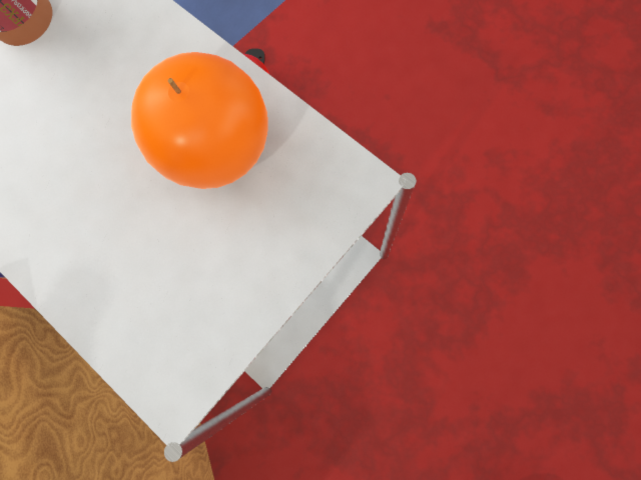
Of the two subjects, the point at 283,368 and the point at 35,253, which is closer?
the point at 35,253

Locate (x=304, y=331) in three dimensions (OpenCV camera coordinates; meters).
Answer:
(-0.018, 0.104, 0.520)

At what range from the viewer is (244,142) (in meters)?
0.235

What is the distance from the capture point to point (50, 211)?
289mm

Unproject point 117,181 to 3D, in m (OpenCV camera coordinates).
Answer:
(-0.128, -0.037, 0.289)

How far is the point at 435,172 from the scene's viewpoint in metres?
0.549

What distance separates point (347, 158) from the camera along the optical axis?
0.917 feet

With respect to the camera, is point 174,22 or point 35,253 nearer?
point 35,253

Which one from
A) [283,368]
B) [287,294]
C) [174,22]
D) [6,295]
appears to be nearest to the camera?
[287,294]

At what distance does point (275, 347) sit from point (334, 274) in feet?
0.347

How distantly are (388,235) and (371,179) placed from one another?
139 millimetres

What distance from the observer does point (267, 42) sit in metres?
0.603

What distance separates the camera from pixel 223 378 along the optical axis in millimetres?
260

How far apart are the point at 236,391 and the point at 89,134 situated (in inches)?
13.01

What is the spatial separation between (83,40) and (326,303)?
34.1 cm

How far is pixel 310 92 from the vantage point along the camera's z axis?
584 mm

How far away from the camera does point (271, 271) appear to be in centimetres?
26.9

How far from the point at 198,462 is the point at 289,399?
0.112 metres

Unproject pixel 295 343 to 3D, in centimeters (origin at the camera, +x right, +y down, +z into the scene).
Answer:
(-2.8, 11.7, 51.8)

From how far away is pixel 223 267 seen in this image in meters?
0.272

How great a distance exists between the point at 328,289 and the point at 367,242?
0.233 ft

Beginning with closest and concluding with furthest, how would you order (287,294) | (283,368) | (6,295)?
(287,294)
(283,368)
(6,295)

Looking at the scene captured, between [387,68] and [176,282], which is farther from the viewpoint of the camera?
[387,68]
